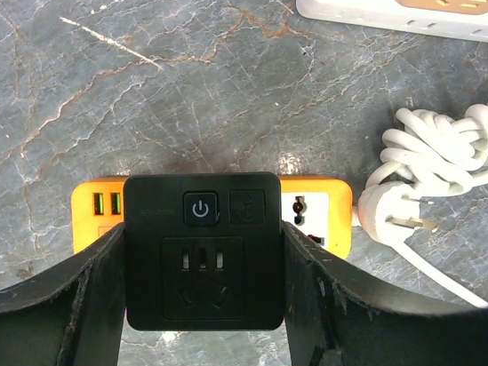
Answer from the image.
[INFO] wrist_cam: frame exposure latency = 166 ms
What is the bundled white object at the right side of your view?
A coiled power cord with a plug

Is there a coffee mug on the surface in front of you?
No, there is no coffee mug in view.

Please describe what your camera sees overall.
Dark gripper fingers reach in from the bottom around a black square socket block with a power button. Behind it is an orange and white strip with sockets, with a coiled white cord and plug to the right and part of another white object at the top right. Everything rests on a grey, marble-like surface with brown and white veins.

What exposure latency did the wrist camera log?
166 ms

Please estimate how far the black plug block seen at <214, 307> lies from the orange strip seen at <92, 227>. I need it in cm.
I'd say 9.2 centimetres.

